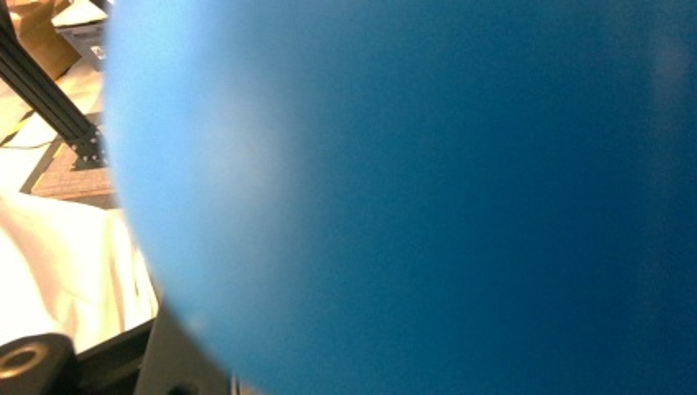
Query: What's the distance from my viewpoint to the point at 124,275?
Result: 0.35 m
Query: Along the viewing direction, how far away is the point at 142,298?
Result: 0.34 m
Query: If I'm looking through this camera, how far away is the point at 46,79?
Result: 1.28 m
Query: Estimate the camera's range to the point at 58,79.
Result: 1.92 m
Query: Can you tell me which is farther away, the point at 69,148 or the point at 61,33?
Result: the point at 61,33
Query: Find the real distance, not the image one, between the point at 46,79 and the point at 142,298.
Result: 1.40 m
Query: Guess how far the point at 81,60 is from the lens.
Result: 2.03 m
